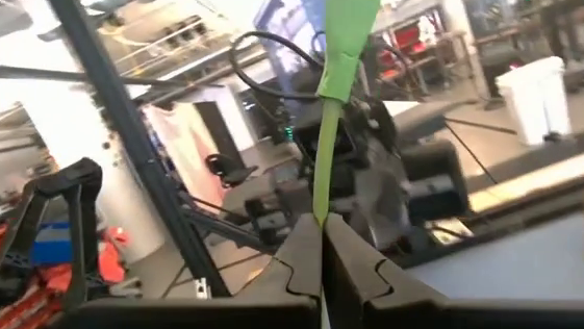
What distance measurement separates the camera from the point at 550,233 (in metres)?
0.489

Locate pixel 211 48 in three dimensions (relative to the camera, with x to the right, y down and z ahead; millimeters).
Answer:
(-1010, -1464, 4264)

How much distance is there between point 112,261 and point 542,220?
3.257 meters

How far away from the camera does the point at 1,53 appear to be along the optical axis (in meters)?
3.439

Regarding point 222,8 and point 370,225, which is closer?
point 370,225

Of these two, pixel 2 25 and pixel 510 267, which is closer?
pixel 510 267

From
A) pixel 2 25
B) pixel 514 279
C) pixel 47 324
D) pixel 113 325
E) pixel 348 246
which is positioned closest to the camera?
pixel 113 325

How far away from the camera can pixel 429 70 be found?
13.628ft

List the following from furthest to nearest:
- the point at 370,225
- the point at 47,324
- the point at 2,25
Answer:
the point at 2,25
the point at 47,324
the point at 370,225

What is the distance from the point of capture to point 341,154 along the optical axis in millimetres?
286

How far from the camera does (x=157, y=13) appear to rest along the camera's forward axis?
13.513ft

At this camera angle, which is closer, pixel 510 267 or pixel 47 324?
pixel 510 267

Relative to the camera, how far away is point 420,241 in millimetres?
548

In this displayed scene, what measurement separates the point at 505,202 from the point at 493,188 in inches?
3.08

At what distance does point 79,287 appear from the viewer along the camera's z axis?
1.914ft

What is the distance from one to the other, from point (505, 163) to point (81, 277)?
305.5 cm

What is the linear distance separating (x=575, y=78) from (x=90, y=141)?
5.389 meters

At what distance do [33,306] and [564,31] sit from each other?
5.880 meters

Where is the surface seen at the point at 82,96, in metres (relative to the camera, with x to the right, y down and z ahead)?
(-2.431, -0.792, 3.879)

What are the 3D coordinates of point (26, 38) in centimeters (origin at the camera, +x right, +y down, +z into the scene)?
(-281.8, -134.3, 354.6)

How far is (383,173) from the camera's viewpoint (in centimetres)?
25.5

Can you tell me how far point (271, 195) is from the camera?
1.042 feet

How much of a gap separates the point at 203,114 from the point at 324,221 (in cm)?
423.1
